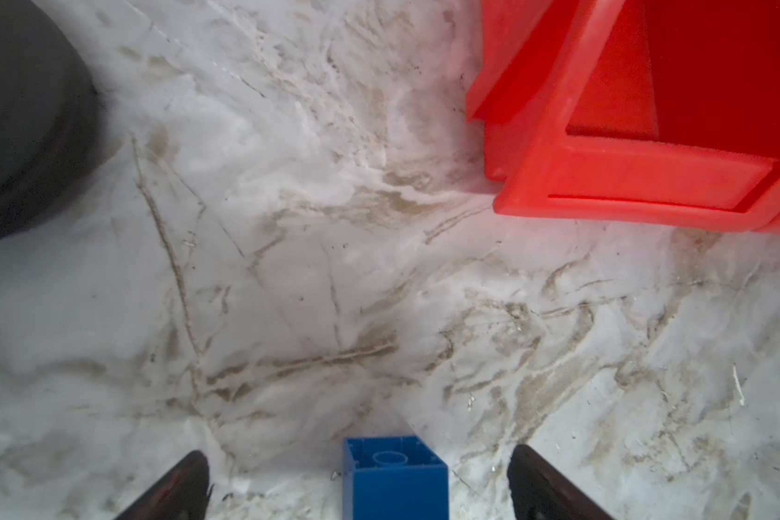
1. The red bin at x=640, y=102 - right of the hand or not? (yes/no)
Yes.
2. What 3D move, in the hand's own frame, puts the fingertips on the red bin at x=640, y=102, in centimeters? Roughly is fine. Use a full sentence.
The fingertips will meet the red bin at x=640, y=102 after a gripper-frame move of 15 cm right, 10 cm up and 13 cm forward.
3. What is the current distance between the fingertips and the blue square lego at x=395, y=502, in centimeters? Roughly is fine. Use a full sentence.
From the fingertips, the distance to the blue square lego at x=395, y=502 comes to 2 cm.
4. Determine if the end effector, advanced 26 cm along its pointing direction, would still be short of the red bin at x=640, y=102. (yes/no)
No.
